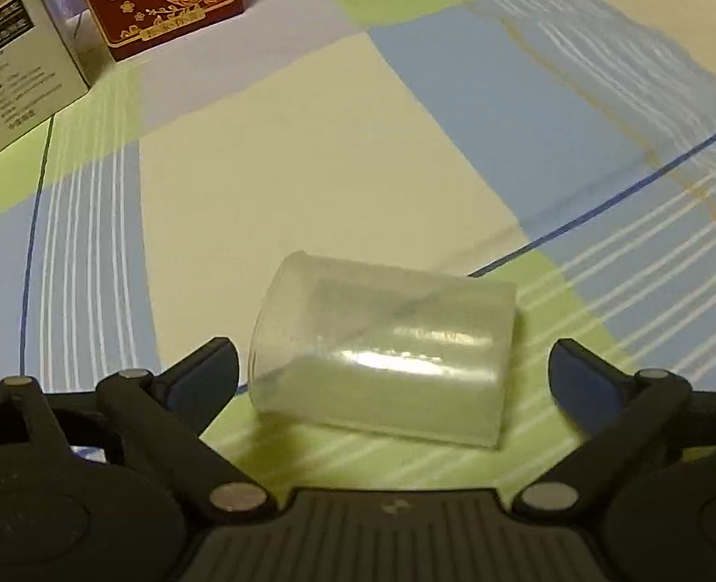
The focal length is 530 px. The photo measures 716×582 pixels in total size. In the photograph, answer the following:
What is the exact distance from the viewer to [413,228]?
7.95 inches

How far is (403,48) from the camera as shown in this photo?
26.9 cm

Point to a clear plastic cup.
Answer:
(384,353)

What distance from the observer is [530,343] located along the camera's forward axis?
166mm

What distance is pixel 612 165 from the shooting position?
197 millimetres

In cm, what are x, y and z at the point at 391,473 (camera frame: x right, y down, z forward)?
(0.9, 5.5, 15.4)

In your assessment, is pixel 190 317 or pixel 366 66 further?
pixel 366 66

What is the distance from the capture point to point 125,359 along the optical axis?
0.20 meters

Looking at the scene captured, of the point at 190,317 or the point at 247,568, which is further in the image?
the point at 190,317

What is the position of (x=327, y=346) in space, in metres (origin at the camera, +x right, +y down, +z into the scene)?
(-0.008, 0.014, 0.138)

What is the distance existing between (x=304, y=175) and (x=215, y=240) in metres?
0.05

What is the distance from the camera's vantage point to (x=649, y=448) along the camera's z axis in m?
0.07

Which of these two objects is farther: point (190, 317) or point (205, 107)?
point (205, 107)

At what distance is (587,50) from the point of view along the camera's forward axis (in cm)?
24.0

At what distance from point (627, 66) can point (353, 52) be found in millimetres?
150

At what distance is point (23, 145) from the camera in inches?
12.13

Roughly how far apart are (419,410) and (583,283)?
0.257ft

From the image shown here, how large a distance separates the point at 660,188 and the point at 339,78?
0.555 feet
